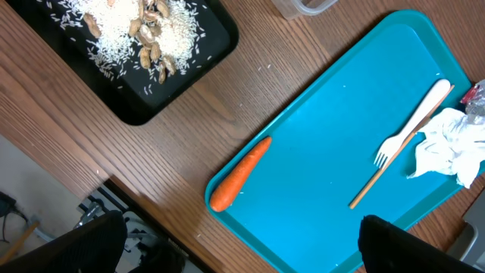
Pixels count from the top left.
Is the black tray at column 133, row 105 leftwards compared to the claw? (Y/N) Y
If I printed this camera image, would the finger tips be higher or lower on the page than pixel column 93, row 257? higher
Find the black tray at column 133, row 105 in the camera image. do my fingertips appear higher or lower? lower
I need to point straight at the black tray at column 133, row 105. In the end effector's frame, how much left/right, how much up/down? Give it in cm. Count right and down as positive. [-15.3, 3.9]
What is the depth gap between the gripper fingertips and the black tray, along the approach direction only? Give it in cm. 25.5
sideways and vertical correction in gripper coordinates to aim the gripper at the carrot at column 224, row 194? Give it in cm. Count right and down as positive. [-2.7, 16.1]
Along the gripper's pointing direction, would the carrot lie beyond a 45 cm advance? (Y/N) N
